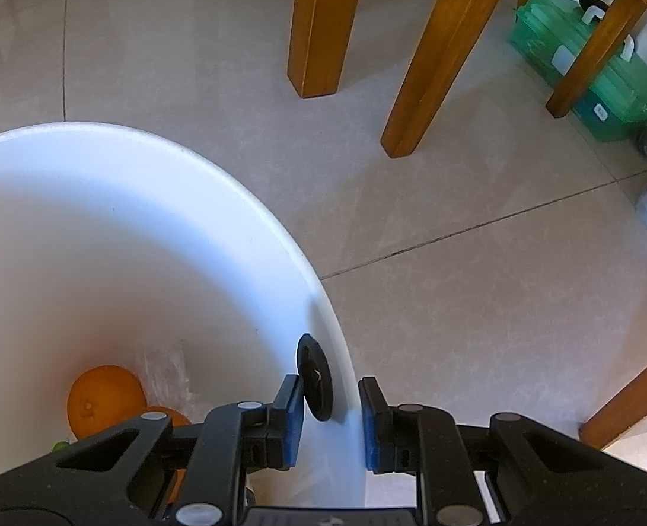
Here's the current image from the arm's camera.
(1) What is the distance between the camera and point (615, 490)? Measure in millimetres. Number only.
Solution: 60
(2) camera to point (195, 498) distance pls
Measure in millimetres. Number only.
Solution: 63
(3) From where this photo was taken, how far away is point (154, 452)? Measure in millimetres. Number only.
Solution: 76
(4) Point (607, 472) is how far from the camera? Measure in millimetres. Number only.
Solution: 65
(5) Tell me how far into the scene point (467, 500) sits, measured from the camera. Measure in millimetres. Number only.
Solution: 64
(6) If you measured straight from point (615, 490) to point (72, 480) with a ruler, what would you get? Measure in millimetres. Number only.
Solution: 91
